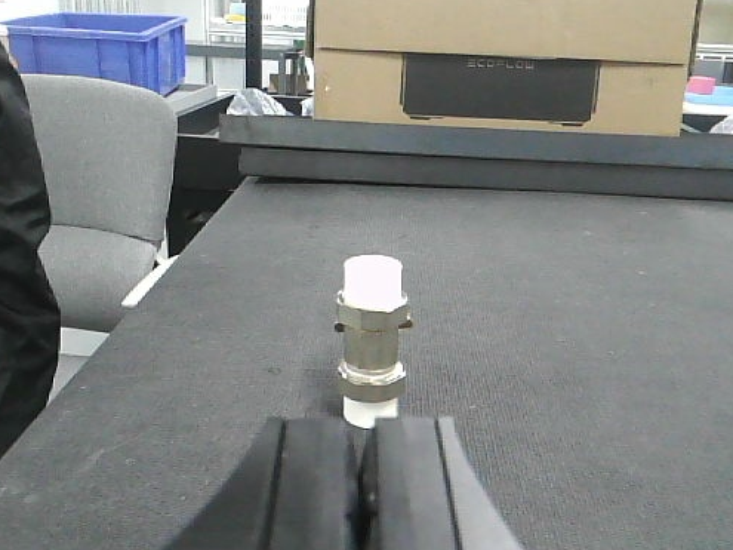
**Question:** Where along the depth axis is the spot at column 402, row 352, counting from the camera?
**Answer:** ~50.7cm

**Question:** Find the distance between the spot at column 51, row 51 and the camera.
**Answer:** ~150.1cm

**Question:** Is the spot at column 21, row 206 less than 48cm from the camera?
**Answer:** No

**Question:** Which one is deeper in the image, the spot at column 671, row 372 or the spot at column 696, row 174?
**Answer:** The spot at column 696, row 174

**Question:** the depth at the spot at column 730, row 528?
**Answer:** ~35.2cm

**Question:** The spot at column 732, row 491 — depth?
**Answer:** ~37.9cm

